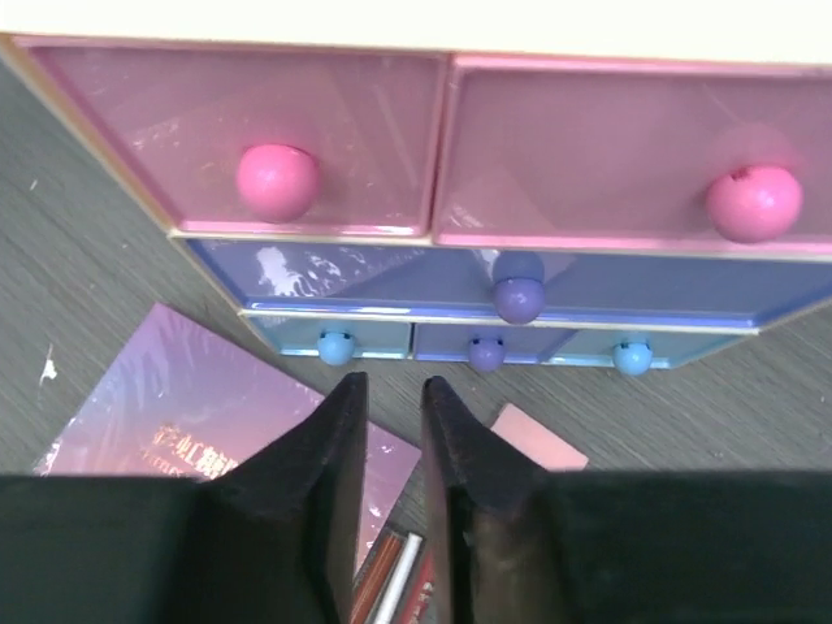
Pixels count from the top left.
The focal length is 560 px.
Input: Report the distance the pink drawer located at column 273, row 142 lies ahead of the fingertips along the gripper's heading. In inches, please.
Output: 1.1 inches
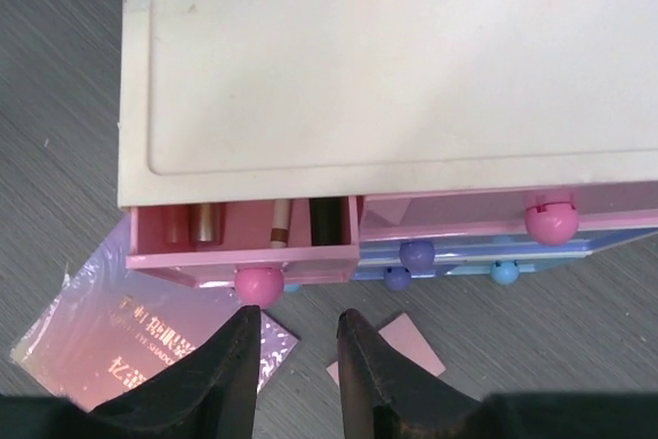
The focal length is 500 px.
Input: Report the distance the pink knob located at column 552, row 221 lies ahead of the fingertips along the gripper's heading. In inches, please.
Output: 1.8 inches
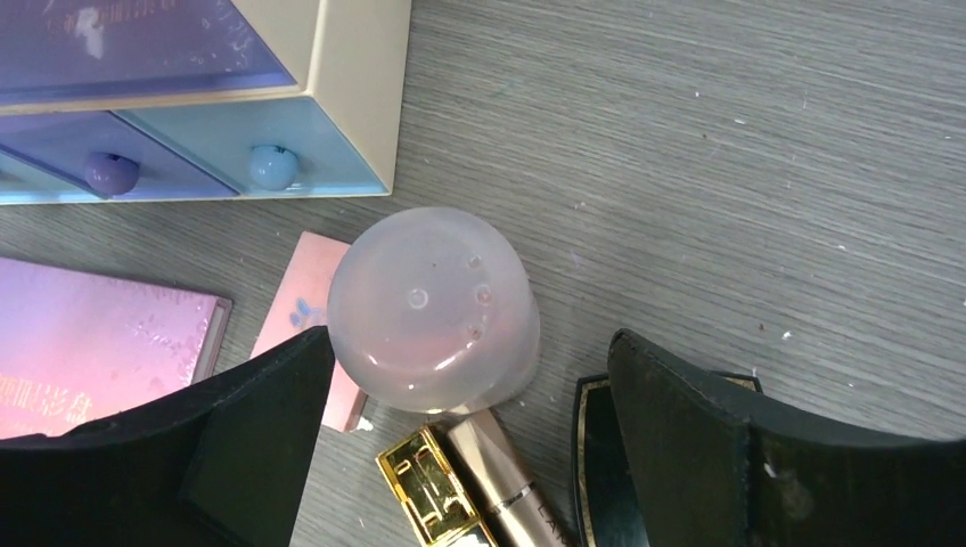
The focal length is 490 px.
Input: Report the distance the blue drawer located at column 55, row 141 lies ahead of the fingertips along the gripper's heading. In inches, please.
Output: 3.2 inches
